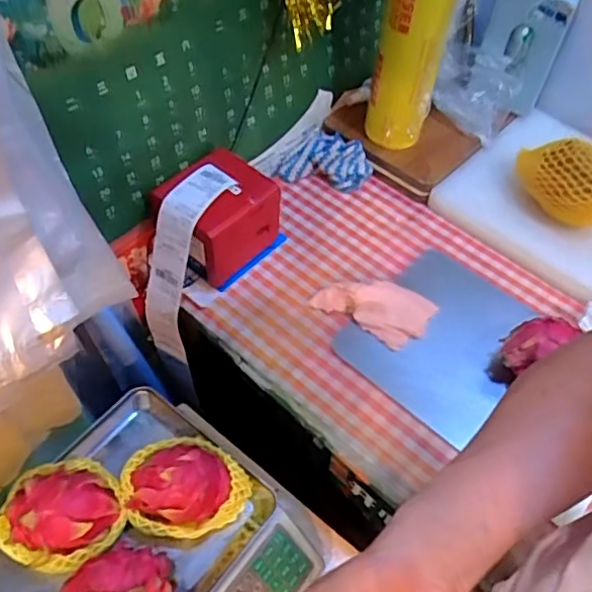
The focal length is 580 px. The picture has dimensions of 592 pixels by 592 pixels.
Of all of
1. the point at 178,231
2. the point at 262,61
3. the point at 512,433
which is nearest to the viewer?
the point at 512,433

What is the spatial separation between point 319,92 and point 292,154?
0.10m

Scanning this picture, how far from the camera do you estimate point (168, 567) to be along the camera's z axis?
573mm

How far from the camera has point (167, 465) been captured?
60.9 centimetres

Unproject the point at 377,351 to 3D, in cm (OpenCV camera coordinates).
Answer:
(10.4, 7.1, 73.9)

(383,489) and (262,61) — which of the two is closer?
(383,489)

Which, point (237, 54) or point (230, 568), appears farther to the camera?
point (237, 54)

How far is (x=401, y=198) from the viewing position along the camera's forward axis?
0.92m

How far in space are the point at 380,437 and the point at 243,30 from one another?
54.4 cm

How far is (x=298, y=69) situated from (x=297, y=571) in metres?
0.69

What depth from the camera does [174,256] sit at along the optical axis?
73.6 cm

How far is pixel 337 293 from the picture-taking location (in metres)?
0.76

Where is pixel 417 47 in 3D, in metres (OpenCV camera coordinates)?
(0.166, -0.338, 0.786)

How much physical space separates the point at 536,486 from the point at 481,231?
1.882 ft

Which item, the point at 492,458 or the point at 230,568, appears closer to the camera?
the point at 492,458

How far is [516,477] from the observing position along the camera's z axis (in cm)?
38.4

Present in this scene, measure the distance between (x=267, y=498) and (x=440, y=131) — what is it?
25.34 inches

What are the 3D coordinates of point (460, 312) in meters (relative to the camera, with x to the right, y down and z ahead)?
(0.221, 0.022, 0.777)

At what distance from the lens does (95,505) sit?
1.955 ft

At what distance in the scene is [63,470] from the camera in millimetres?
631

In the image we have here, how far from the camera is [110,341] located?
859 millimetres

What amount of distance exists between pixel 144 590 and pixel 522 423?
1.262 feet

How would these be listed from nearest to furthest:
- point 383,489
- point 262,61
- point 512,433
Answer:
point 512,433 → point 383,489 → point 262,61
